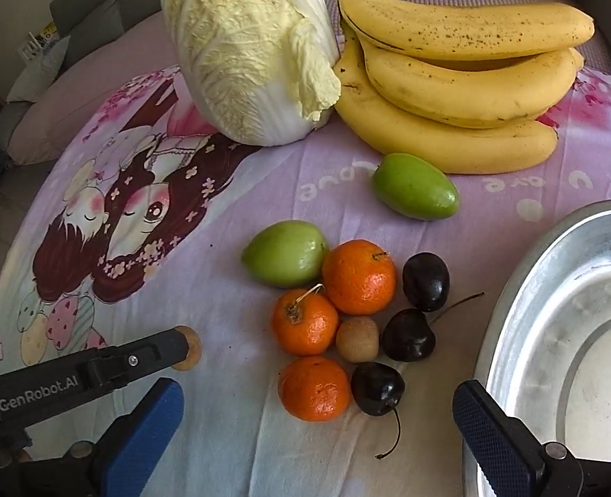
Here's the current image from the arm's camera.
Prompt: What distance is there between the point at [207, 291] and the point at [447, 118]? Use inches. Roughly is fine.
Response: 8 inches.

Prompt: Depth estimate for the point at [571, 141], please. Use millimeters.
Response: 185 millimeters.

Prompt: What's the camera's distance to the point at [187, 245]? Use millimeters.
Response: 247 millimeters.

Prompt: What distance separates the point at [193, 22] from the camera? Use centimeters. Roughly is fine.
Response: 14 centimeters.

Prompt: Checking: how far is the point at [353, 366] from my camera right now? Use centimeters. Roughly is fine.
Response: 17 centimeters.

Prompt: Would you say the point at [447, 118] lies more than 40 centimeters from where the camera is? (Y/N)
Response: N.

